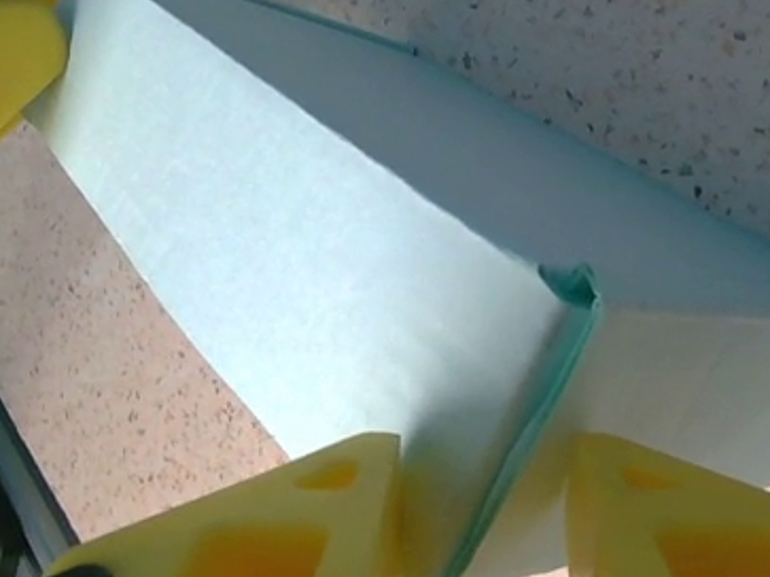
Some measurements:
Measured sideways from the fingers, the position of the paper box seen at (287, 225) is 3 cm to the left.
